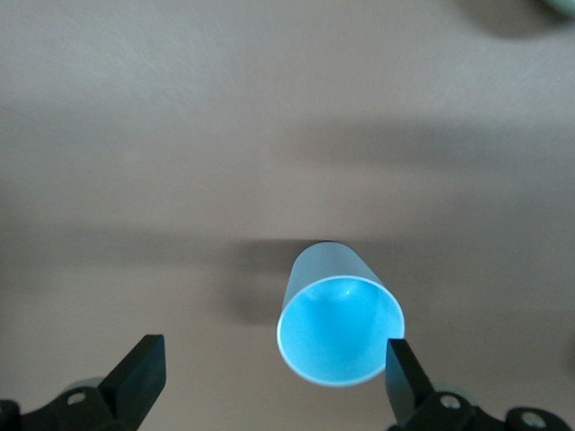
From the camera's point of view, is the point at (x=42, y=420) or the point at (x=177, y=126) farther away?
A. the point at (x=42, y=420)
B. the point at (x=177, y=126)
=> B
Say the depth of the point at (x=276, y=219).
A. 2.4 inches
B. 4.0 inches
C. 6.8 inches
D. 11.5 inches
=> D
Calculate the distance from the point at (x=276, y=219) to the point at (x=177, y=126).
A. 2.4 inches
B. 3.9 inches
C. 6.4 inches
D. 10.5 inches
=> B
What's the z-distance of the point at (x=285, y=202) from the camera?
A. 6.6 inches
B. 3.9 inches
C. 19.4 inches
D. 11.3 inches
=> D
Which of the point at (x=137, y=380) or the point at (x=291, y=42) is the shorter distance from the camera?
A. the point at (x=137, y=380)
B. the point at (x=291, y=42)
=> A
